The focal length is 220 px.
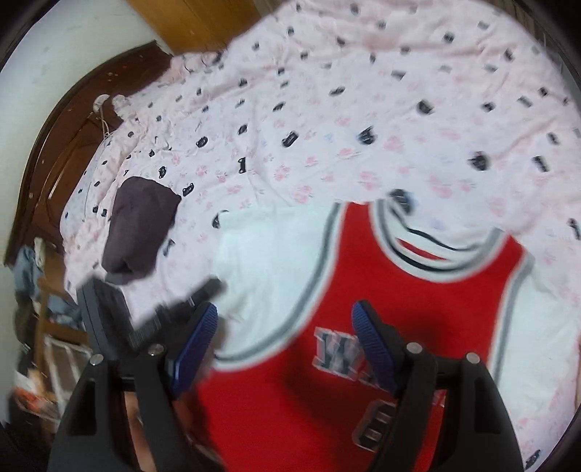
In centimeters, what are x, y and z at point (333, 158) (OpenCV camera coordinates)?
(6.8, -11.8, 28.4)

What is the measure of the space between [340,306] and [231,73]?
0.717 metres

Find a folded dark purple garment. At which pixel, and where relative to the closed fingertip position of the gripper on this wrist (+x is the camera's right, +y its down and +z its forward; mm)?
(137, 224), offset (-255, -72, 199)

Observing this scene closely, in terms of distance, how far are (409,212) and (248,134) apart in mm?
331

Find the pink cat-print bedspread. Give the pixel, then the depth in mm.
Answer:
(363,109), 294 mm

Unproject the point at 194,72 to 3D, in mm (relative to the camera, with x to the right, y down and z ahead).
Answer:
(-375, -733, 676)

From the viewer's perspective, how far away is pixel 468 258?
157 millimetres

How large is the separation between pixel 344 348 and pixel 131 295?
0.381 metres

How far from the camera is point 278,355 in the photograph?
0.200 meters

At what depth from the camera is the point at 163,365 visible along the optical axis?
0.067 meters

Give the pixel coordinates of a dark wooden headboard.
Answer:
(61, 145)

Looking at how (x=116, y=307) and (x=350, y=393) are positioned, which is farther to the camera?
(x=116, y=307)

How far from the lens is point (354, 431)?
0.465ft

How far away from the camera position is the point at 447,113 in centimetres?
22.5

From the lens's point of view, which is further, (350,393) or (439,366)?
(350,393)

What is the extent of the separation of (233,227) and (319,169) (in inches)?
5.56

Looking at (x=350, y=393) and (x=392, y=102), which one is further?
(x=392, y=102)

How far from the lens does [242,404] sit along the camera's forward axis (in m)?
0.188

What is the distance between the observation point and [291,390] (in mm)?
181

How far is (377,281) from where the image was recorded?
0.191 metres

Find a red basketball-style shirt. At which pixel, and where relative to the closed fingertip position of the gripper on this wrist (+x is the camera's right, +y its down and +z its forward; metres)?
(363, 290), offset (0.072, 0.005, 0.065)
